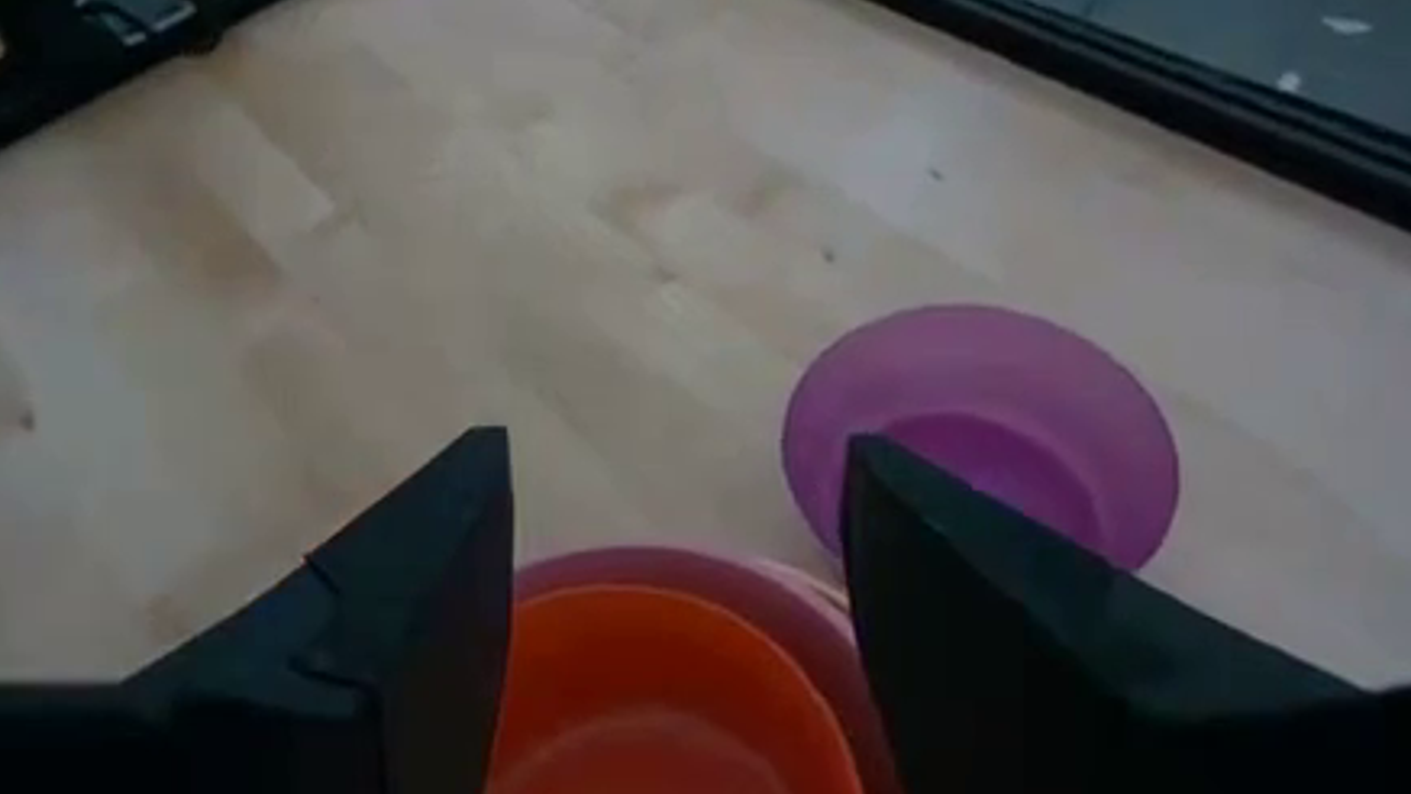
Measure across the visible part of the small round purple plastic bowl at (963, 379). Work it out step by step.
True span ~ 12.0 cm
Opposite edges: (787, 423), (1174, 445)
Span in the image = sqrt((1174 - 787)**2 + (445 - 423)**2) = 388 px
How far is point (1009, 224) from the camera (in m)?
0.455
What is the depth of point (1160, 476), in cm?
32.1
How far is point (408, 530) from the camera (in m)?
0.081
